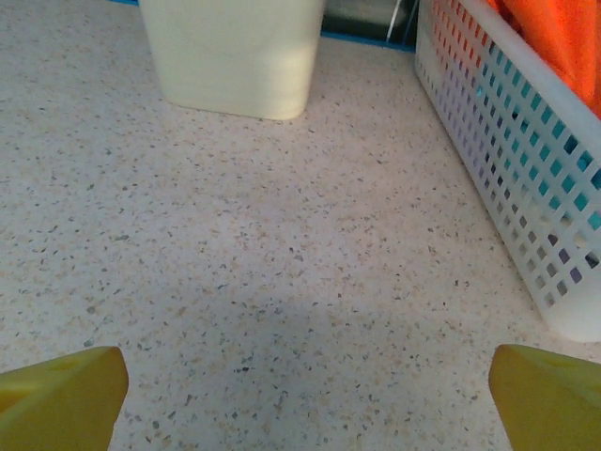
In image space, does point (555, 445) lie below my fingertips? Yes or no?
yes
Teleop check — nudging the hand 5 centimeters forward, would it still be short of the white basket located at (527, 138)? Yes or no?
yes
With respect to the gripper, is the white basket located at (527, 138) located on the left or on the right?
right
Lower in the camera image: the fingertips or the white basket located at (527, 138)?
the fingertips
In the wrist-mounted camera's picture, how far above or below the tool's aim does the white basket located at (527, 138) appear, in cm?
3.1 centimeters up
